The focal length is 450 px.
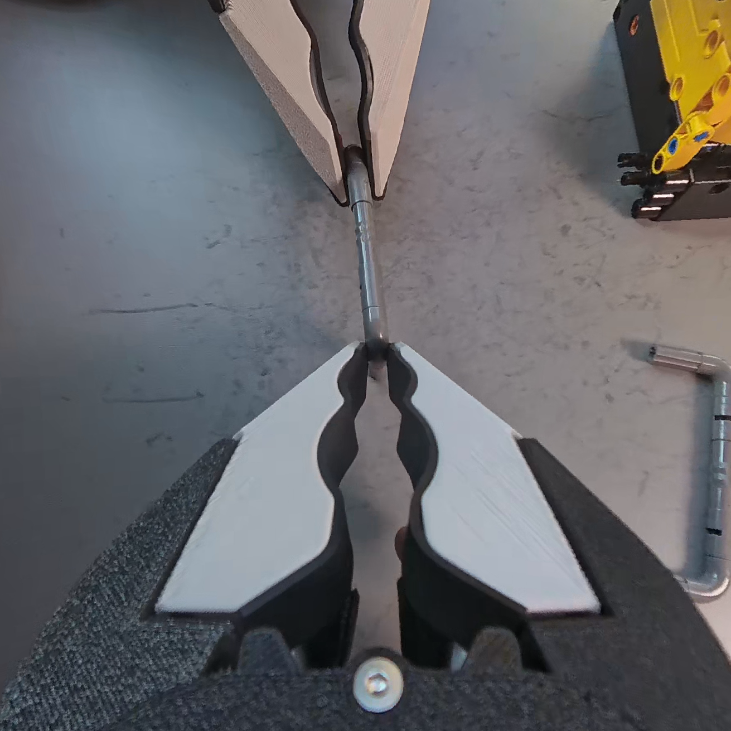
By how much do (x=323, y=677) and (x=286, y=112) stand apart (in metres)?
0.160

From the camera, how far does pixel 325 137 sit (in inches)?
6.12

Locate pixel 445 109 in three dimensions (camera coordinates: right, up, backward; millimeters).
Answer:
(36, 111, -203)

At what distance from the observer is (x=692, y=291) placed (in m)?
0.174

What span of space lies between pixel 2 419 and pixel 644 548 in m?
0.210

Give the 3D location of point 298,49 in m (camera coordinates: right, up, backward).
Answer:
(-0.020, 0.095, -0.144)

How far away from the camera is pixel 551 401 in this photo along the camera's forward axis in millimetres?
165

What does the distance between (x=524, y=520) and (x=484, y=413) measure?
0.103 feet

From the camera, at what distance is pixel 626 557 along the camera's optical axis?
2.64 inches

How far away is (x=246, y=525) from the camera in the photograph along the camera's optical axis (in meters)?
0.075

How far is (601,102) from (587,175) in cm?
3.7

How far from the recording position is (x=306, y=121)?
0.154 m

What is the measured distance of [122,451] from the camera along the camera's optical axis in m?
0.168

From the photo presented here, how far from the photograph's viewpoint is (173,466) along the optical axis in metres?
0.166

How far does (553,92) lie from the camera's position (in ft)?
0.666

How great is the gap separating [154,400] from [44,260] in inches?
3.06

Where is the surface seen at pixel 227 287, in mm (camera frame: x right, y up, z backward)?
(-54, 30, -185)
